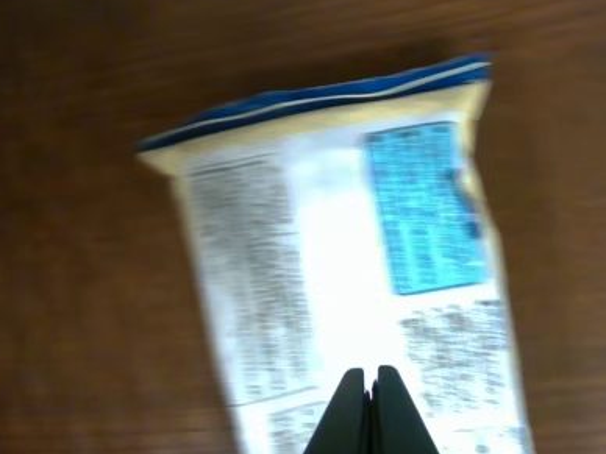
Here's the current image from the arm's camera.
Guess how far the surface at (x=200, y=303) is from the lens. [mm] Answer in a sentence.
The surface at (x=200, y=303) appears at a camera distance of 255 millimeters.
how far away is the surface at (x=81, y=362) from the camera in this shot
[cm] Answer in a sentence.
The camera is separated from the surface at (x=81, y=362) by 28.3 centimeters.
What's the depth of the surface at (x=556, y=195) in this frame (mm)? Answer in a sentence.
Looking through the camera, the surface at (x=556, y=195) is about 190 millimeters away.
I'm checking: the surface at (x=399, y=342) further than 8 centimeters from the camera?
Yes
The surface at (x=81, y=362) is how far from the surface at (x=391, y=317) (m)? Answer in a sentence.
The segment joining the surface at (x=391, y=317) and the surface at (x=81, y=362) has a length of 0.173 meters.
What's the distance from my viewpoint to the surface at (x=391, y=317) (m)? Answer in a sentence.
The camera sees the surface at (x=391, y=317) at a depth of 0.201 meters.
